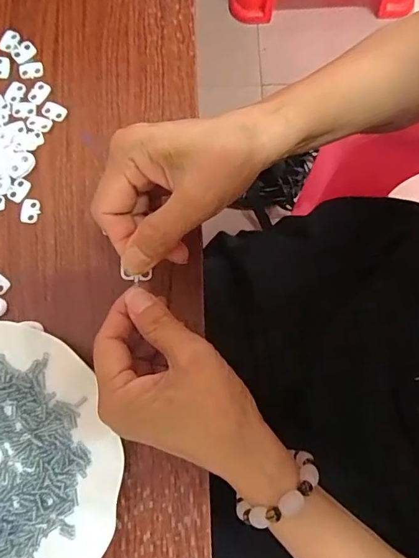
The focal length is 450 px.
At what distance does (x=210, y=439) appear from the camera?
0.760 feet

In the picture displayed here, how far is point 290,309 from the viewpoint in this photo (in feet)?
1.51

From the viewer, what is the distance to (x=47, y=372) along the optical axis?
313mm

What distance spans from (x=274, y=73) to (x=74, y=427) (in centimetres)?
88.2

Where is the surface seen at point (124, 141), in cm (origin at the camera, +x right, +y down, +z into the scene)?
(-4.6, -7.5, 25.9)

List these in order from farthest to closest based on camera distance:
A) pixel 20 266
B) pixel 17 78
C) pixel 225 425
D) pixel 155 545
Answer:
pixel 17 78
pixel 20 266
pixel 155 545
pixel 225 425

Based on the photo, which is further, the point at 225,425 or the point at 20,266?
the point at 20,266

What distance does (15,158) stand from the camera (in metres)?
0.36

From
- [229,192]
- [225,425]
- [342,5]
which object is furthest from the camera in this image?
[342,5]

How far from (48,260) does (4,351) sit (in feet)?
0.24

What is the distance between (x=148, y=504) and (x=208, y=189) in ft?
0.70

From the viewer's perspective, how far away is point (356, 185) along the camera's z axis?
1.546ft

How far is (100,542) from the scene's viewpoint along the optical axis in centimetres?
27.8

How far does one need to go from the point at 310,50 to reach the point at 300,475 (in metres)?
0.96

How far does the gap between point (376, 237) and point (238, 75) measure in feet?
2.14

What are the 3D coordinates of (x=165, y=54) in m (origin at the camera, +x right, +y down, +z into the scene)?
(-0.035, -0.184, 0.388)

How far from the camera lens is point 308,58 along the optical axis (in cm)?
97.7

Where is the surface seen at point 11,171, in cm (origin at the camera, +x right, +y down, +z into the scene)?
(-15.1, -8.1, 36.1)

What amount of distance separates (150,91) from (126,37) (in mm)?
55

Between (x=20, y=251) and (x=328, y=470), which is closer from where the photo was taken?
(x=20, y=251)

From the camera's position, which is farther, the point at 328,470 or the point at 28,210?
the point at 328,470

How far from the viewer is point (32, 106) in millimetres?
377

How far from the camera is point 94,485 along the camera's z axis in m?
0.29
